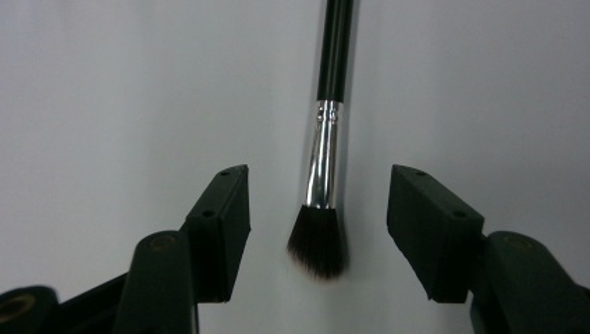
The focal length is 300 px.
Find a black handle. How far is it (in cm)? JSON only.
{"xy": [333, 73], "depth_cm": 13.9}
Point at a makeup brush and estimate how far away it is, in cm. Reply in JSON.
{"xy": [313, 247], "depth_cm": 14.2}
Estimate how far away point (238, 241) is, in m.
0.084
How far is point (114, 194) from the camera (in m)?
0.184
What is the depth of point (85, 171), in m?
0.191
